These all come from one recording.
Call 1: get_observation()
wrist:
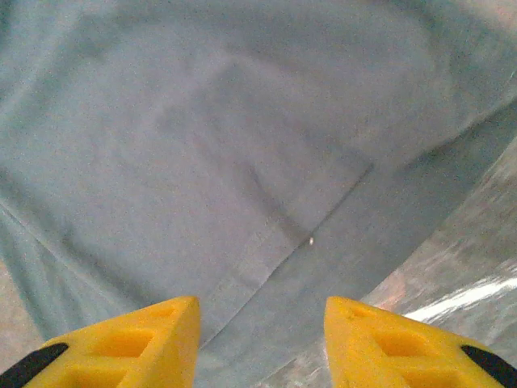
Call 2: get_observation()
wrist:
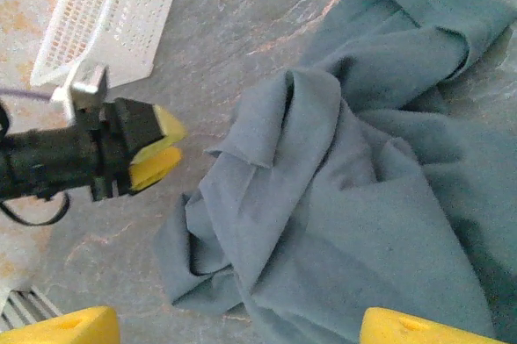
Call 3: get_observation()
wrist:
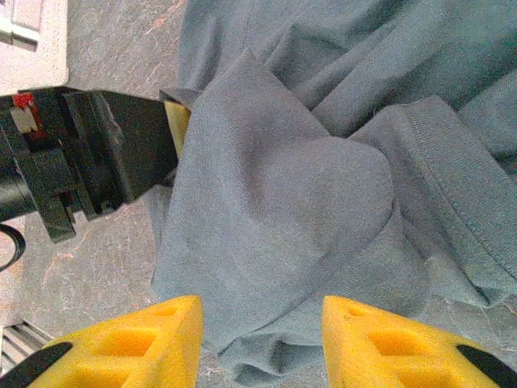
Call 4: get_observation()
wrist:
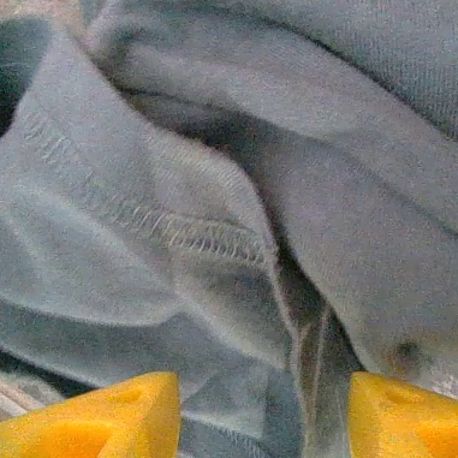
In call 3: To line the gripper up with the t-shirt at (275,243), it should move 5mm to the right and 3mm up.
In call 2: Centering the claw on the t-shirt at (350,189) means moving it 54mm to the right and 1mm up.
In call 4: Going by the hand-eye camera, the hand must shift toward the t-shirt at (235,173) up.
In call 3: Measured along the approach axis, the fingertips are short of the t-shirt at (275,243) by 29mm.
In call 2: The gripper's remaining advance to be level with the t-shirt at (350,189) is 84mm.
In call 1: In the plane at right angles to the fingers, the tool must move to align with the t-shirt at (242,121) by 11mm to the left and 31mm up.
